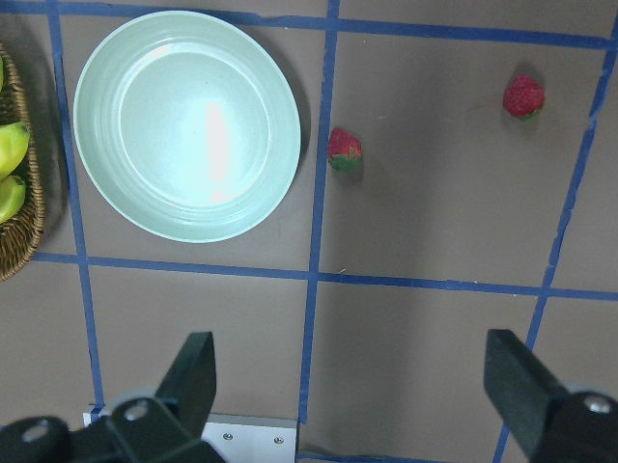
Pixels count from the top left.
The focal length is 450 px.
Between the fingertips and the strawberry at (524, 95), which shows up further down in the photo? the fingertips
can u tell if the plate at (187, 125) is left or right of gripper left
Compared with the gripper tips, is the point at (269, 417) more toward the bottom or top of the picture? bottom
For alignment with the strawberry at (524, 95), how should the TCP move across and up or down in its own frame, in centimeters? right 15.2 / up 10.2
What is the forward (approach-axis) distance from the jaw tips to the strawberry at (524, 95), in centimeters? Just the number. 23.6
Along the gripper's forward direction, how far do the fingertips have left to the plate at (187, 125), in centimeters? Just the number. 26.5
